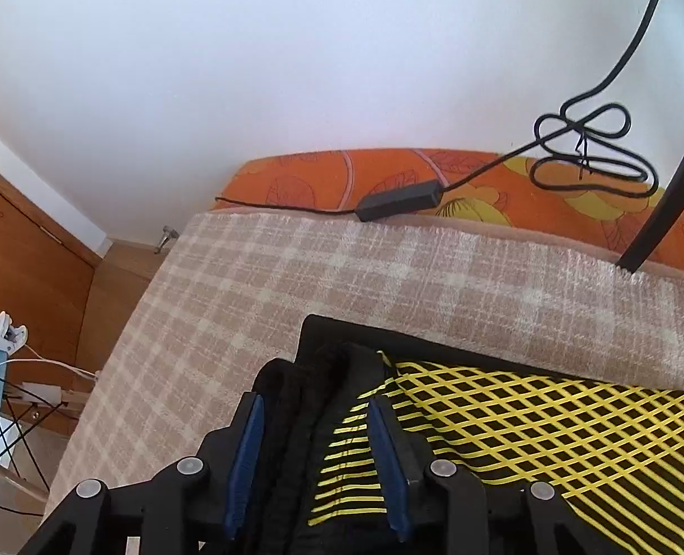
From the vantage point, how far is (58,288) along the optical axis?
1.03 m

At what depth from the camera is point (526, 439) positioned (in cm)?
12.1

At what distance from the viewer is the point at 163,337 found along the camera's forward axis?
29.0 centimetres

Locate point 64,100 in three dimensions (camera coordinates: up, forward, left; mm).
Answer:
(355, 426, 500)

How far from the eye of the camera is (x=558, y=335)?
0.521ft

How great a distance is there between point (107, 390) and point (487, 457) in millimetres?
351

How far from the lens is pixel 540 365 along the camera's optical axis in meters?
0.15

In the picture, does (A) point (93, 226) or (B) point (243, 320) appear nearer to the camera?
(B) point (243, 320)

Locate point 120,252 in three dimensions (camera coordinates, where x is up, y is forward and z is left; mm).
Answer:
(123, 1222, 909)

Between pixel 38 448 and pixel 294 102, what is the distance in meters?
1.30

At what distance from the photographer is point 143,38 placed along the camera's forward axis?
271mm

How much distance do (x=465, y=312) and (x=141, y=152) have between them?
0.59 meters

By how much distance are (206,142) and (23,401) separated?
0.88m

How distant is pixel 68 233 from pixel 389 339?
153.5cm

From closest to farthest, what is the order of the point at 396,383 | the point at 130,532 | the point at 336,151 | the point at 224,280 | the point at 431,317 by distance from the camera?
1. the point at 130,532
2. the point at 396,383
3. the point at 431,317
4. the point at 224,280
5. the point at 336,151

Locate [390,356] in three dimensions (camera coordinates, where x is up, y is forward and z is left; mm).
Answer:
(-41, 175, -26)

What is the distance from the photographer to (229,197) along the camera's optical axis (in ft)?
1.28

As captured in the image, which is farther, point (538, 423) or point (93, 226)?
point (93, 226)

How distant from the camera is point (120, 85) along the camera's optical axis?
1.178 feet

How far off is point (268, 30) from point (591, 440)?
0.35 m

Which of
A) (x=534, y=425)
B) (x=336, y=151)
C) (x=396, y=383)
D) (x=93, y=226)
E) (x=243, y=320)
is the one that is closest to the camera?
(x=534, y=425)

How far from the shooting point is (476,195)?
0.25 metres

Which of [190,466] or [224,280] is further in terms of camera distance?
[224,280]
